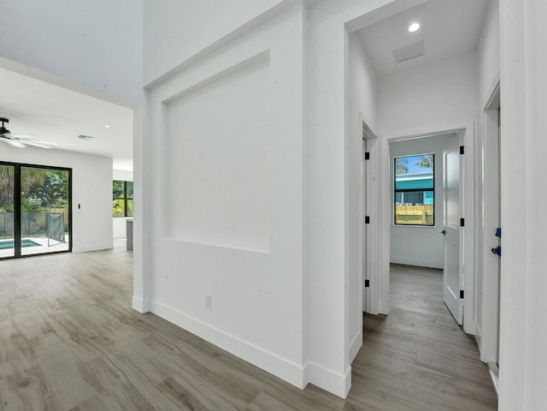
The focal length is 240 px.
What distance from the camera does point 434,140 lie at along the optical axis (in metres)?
4.94

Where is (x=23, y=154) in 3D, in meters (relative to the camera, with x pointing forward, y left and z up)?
(5.84, 6.04, 1.23)

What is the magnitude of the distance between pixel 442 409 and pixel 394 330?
100 cm

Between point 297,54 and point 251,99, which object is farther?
point 251,99

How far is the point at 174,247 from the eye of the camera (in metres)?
2.61

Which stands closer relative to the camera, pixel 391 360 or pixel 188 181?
pixel 391 360

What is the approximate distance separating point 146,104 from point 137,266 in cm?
197

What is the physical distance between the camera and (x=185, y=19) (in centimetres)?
239

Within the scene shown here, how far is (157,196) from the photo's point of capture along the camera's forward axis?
281 centimetres

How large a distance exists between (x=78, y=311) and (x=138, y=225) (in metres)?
1.24

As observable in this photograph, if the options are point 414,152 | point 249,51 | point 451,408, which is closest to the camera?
point 451,408

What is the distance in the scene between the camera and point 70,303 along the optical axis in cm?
313

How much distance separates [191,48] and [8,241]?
6.89 meters

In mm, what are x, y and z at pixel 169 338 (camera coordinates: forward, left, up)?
(2305, 990, -1267)

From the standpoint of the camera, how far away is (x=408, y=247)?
521 cm

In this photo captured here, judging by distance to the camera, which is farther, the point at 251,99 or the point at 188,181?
the point at 188,181

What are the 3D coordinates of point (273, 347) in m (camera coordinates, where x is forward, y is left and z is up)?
(1.83, 0.00, -1.07)

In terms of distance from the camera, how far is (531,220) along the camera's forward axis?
0.96m

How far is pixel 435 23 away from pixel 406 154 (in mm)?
3482

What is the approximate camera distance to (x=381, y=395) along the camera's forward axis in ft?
5.24

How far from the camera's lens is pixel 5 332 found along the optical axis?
2.40 meters

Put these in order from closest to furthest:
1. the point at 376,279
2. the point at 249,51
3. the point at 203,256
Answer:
the point at 249,51, the point at 203,256, the point at 376,279

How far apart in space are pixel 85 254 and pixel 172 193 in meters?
5.48
